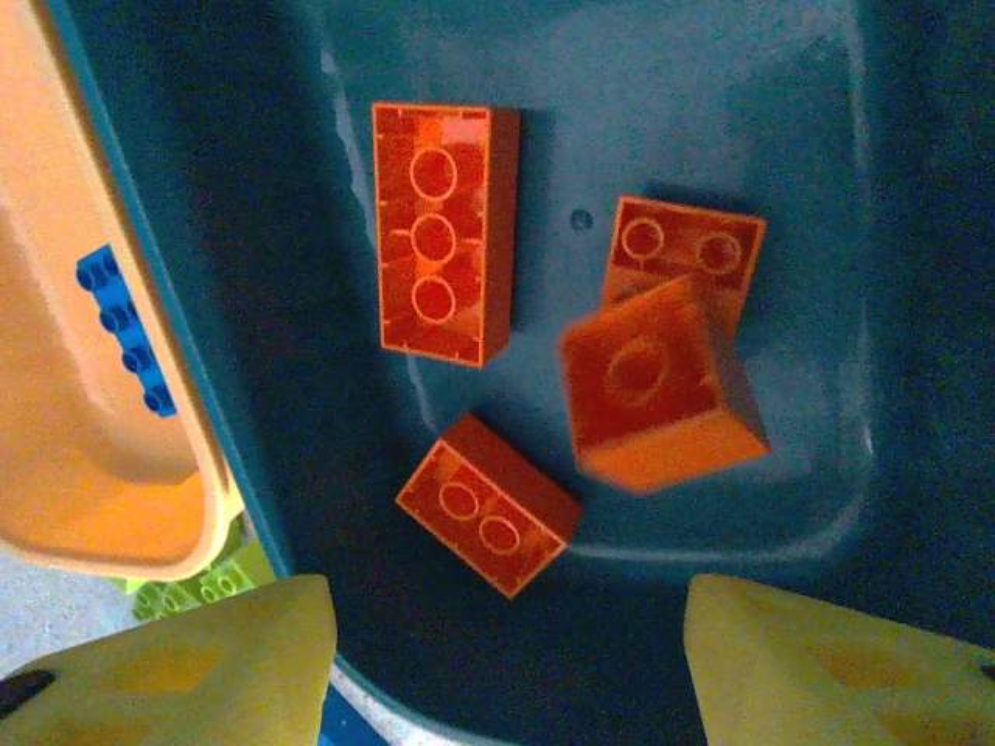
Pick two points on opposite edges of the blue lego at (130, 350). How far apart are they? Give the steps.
Actual span ≈ 5.9 cm
Opposite edges: (90, 254), (158, 415)
Apparent span = √((158 - 90)² + (415 - 254)²) = 175 px
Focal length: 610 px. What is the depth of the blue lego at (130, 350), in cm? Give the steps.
Distance from the camera = focal length × actual span / apparent span = 610 × 5.9 / 175 = 20.6 cm
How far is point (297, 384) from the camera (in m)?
0.165
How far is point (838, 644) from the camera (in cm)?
7.0
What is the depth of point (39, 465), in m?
0.251
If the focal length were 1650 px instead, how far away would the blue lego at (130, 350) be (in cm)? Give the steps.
Distance from the camera = focal length × actual span / apparent span = 1650 × 5.9 / 175 = 55.6 cm
